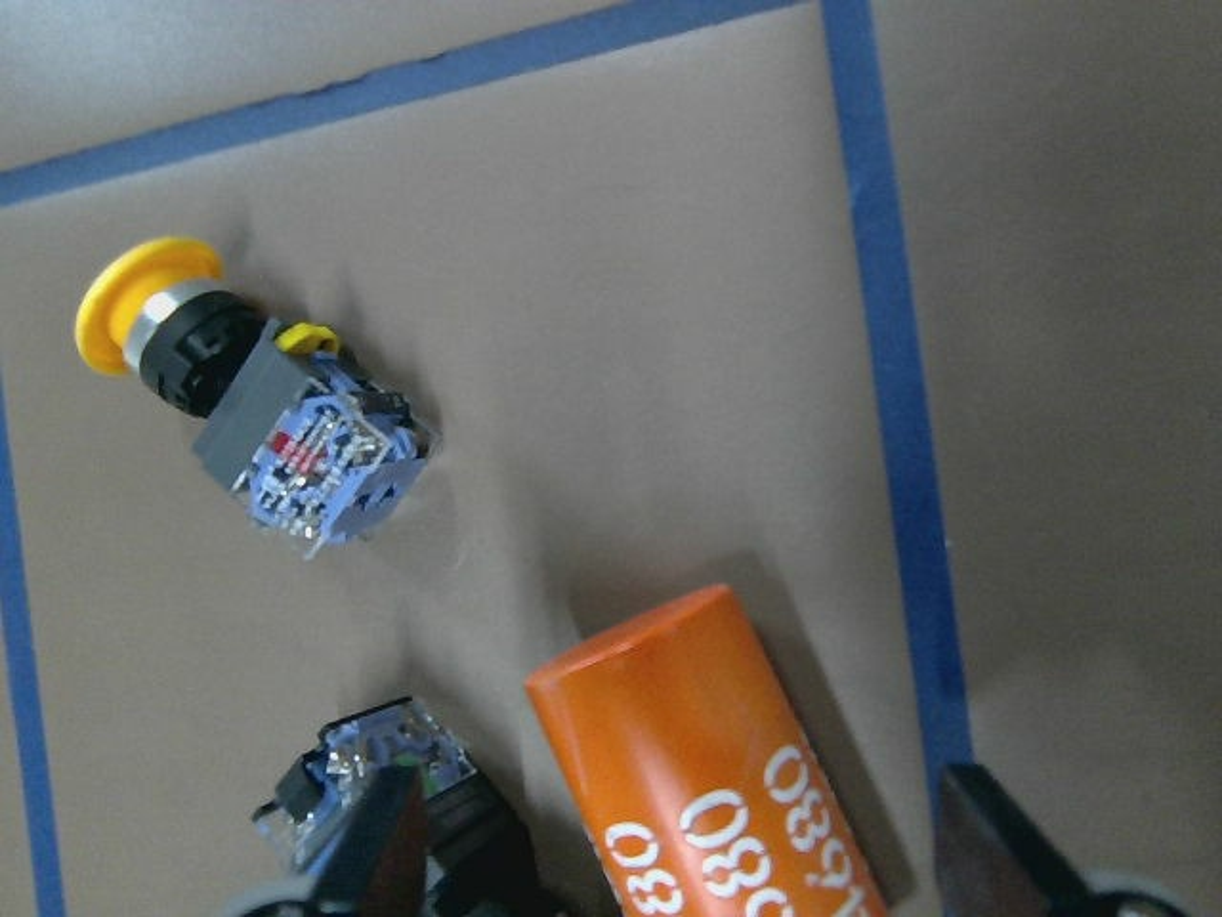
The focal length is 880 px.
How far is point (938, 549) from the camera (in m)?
0.184
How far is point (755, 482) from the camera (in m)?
0.193
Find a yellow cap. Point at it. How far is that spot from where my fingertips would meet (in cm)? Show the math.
Where the fingertips would meet: pixel (684, 779), depth ≈ 16.0 cm
Yellow cap: pixel (155, 266), depth ≈ 19.6 cm
Forward = object depth - fingertip depth = 19.6 - 16.0 = 3.6 cm
Right of the fingertips ≈ -11.5 cm
Down from the fingertips ≈ -10.1 cm
Straight-line distance = √(forward² + right² + down²) = √(3.6² + (-11.5)² + (-10.1)²) = 15.7 cm
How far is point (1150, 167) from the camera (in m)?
0.172
